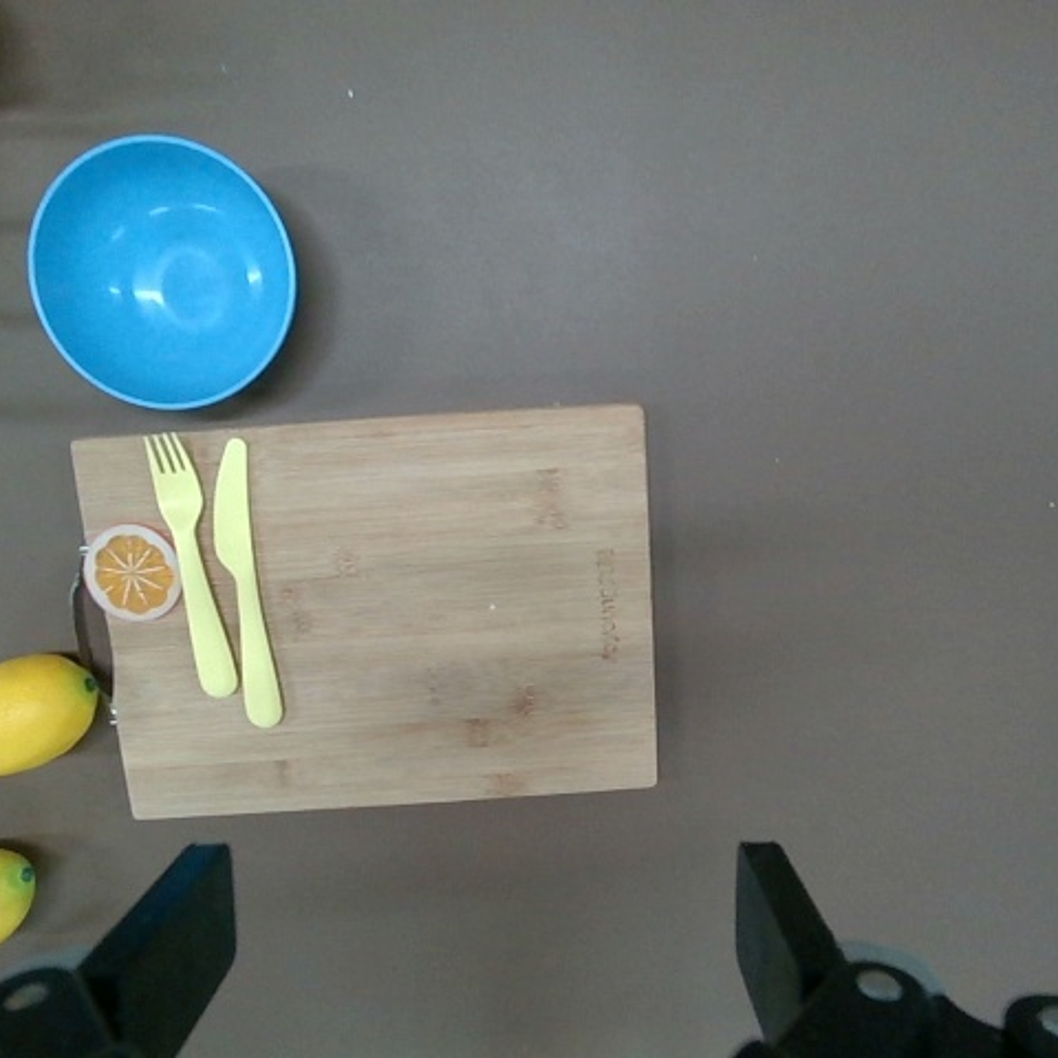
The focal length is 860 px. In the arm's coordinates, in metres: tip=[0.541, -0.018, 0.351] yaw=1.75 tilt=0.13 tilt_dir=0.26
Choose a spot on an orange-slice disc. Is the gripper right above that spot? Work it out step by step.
Orange-slice disc: pixel (128, 567)
Spot straight below the gripper: (516, 517)
Error right in the image ≈ -0.226 m
Error up in the image ≈ -0.022 m
Image right, in the arm's axes = (cos(yaw), sin(yaw)) = (cos(1.75), sin(1.75)) = (-0.178, 0.984)
Image up, in the arm's axes = (-sin(yaw), cos(yaw)) = (-0.984, -0.178)
Move = error right × image right + error up × image up = -0.226 × (-0.178, 0.984) + (-0.022) × (-0.984, -0.178) = (0.062, -0.218) m
New position = tip + move = (0.541, -0.018) + (0.062, -0.218) = (0.603, -0.236) m
Length of the move = √(0.062² + (-0.218)²) = 0.227 m
Lined up (within 0.02 m)? 0.227 ≥ 0.02, so no
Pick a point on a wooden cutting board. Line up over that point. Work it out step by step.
Wooden cutting board: pixel (457, 560)
Spot straight below the gripper: (516, 517)
Error right in the image ≈ -0.035 m
Error up in the image ≈ -0.025 m
Image right, in the arm's axes = (cos(yaw), sin(yaw)) = (cos(1.75), sin(1.75)) = (-0.178, 0.984)
Image up, in the arm's axes = (-sin(yaw), cos(yaw)) = (-0.984, -0.178)
Move = error right × image right + error up × image up = -0.035 × (-0.178, 0.984) + (-0.025) × (-0.984, -0.178) = (0.031, -0.030) m
New position = tip + move = (0.541, -0.018) + (0.031, -0.030) = (0.572, -0.048) m
Length of the move = √(0.031² + (-0.030)²) = 0.043 m
Already lined up (within 0.02 m)? 0.043 ≥ 0.02, so no
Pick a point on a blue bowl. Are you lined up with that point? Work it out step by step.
Blue bowl: pixel (164, 274)
Spot straight below the gripper: (516, 517)
Error right in the image ≈ -0.189 m
Error up in the image ≈ 0.141 m
Image right, in the arm's axes = (cos(yaw), sin(yaw)) = (cos(1.75), sin(1.75)) = (-0.178, 0.984)
Image up, in the arm's axes = (-sin(yaw), cos(yaw)) = (-0.984, -0.178)
Move = error right × image right + error up × image up = -0.189 × (-0.178, 0.984) + 0.141 × (-0.984, -0.178) = (-0.105, -0.211) m
New position = tip + move = (0.541, -0.018) + (-0.105, -0.211) = (0.436, -0.229) m
Length of the move = √((-0.105)² + (-0.211)²) = 0.236 m
Lined up (within 0.02 m)? 0.236 ≥ 0.02, so no
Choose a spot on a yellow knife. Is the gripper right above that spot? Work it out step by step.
Yellow knife: pixel (232, 486)
Spot straight below the gripper: (516, 517)
Error right in the image ≈ -0.162 m
Error up in the image ≈ 0.023 m
Image right, in the arm's axes = (cos(yaw), sin(yaw)) = (cos(1.75), sin(1.75)) = (-0.178, 0.984)
Image up, in the arm's axes = (-sin(yaw), cos(yaw)) = (-0.984, -0.178)
Move = error right × image right + error up × image up = -0.162 × (-0.178, 0.984) + 0.023 × (-0.984, -0.178) = (0.006, -0.164) m
New position = tip + move = (0.541, -0.018) + (0.006, -0.164) = (0.547, -0.182) m
Length of the move = √(0.006² + (-0.164)²) = 0.164 m
Lined up (within 0.02 m)? 0.164 ≥ 0.02, so no
